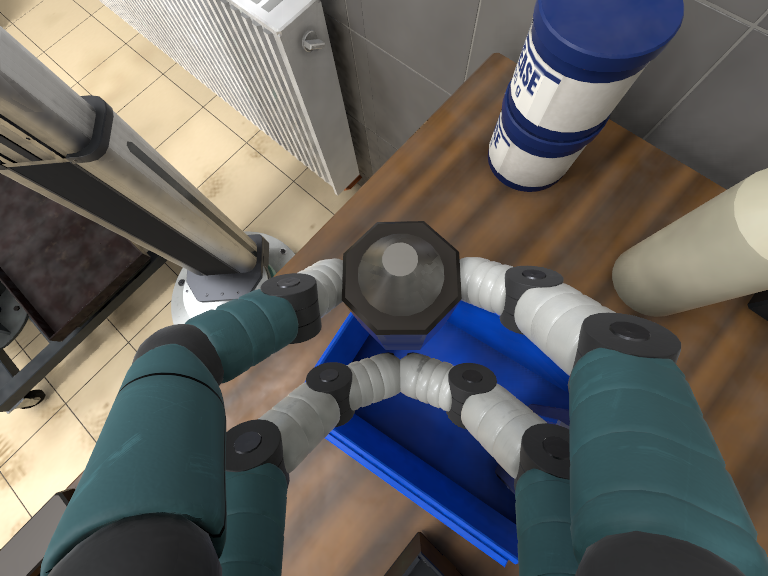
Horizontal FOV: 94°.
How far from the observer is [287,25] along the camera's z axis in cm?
62.2

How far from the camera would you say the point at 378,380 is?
12.6cm

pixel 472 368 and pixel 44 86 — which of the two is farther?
pixel 44 86

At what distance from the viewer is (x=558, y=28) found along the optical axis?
0.823 feet

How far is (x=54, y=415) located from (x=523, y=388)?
1.555m

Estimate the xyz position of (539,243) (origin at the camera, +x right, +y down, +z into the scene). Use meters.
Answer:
(0.176, -0.050, 0.403)

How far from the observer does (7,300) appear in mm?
1169

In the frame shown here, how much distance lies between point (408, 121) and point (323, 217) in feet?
2.014

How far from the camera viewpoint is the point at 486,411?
10.8 cm

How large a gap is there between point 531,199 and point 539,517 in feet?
1.304

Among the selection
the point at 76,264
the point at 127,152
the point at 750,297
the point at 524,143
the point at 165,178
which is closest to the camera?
the point at 524,143

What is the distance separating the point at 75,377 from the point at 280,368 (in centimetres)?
130.6

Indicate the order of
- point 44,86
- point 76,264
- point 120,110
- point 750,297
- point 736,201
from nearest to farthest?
point 736,201
point 750,297
point 44,86
point 76,264
point 120,110

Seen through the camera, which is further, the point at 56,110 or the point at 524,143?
the point at 56,110

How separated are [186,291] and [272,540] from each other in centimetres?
123.2

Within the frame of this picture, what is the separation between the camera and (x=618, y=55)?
0.242 m

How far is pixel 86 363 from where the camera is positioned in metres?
1.250

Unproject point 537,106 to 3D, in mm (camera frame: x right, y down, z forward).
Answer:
(132, -156, 307)

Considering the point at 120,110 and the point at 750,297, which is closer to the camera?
the point at 750,297

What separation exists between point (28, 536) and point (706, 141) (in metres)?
0.825

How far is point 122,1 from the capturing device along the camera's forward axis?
46.61 inches

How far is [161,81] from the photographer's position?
1.557m

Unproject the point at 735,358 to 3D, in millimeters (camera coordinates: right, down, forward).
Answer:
(355, 71, 360)
